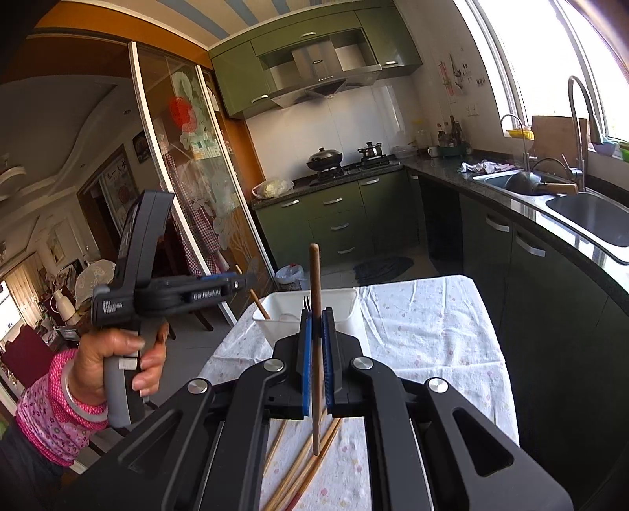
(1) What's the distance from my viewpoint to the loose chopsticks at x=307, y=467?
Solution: The loose chopsticks at x=307, y=467 sits about 0.8 ft away.
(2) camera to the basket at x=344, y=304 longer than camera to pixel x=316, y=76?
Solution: no
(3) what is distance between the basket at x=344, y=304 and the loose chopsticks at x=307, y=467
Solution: Somewhere around 0.8 ft.
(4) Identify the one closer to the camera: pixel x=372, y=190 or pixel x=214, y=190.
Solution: Pixel x=214, y=190 is the nearer one.
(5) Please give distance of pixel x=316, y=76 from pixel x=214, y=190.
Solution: About 4.2 ft, straight-line.
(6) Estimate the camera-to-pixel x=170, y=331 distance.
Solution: Pixel x=170, y=331 sits about 6.4 ft away.
